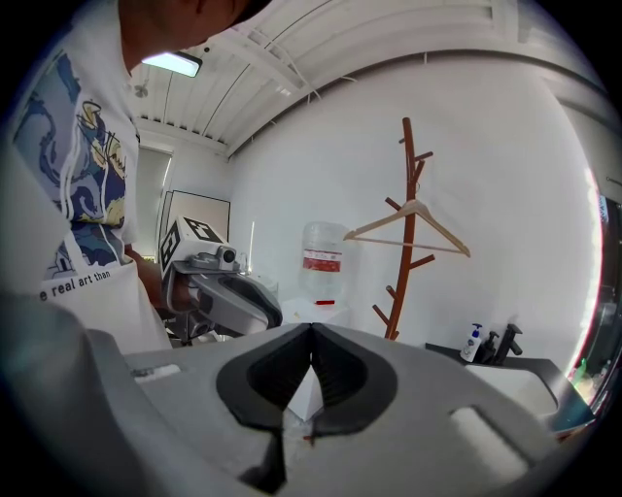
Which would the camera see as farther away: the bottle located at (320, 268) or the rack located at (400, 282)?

the bottle

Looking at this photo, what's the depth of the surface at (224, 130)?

1.80 metres

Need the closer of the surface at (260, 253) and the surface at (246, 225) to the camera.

the surface at (260, 253)

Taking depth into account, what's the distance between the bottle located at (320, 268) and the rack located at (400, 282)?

0.39 metres

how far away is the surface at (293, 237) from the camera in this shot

1.21 metres

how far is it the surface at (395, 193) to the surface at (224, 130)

2.77 metres

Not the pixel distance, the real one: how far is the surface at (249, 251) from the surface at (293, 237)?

0.80 metres

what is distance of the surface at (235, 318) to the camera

0.12 metres

